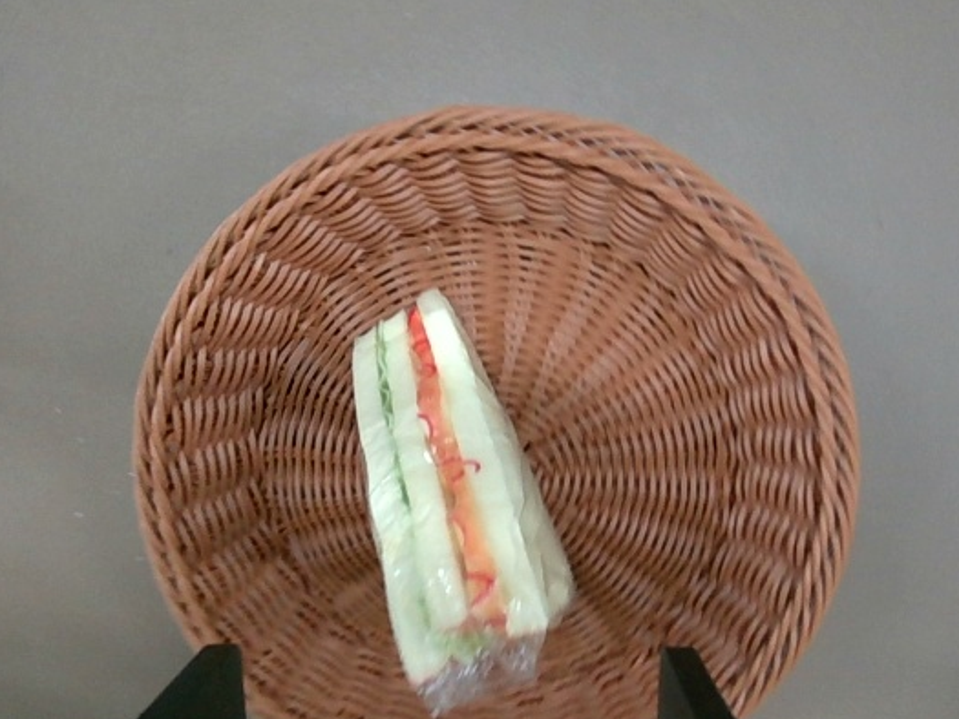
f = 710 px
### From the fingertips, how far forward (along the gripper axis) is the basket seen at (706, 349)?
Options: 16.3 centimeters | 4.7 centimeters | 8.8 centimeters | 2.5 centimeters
16.3 centimeters

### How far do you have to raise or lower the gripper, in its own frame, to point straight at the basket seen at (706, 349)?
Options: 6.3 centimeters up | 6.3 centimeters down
6.3 centimeters up

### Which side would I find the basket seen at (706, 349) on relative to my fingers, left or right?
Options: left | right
right

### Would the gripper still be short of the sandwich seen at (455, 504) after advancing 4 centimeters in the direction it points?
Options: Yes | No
Yes

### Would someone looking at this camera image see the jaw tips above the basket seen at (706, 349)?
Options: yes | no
no

